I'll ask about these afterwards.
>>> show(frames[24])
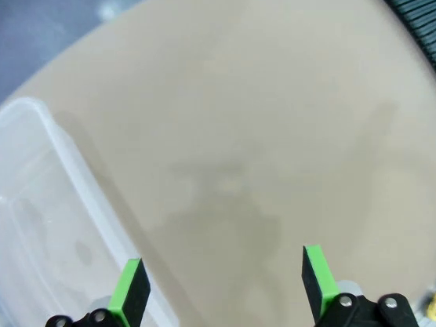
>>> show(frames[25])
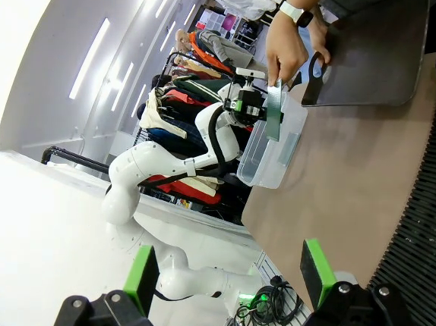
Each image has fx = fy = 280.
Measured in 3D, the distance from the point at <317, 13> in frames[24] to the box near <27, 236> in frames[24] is 52.0 cm.
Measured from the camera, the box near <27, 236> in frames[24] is 31.9 cm away.
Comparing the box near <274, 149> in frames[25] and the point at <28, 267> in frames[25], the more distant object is the point at <28, 267> in frames[25].
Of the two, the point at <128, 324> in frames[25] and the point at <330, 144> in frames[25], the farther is the point at <330, 144> in frames[25].
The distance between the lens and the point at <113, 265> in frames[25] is 100.3 cm.
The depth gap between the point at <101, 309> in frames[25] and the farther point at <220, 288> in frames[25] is 67.0 cm.
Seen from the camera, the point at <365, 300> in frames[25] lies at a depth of 9.3 cm.
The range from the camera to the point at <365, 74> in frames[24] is 35.3 cm.
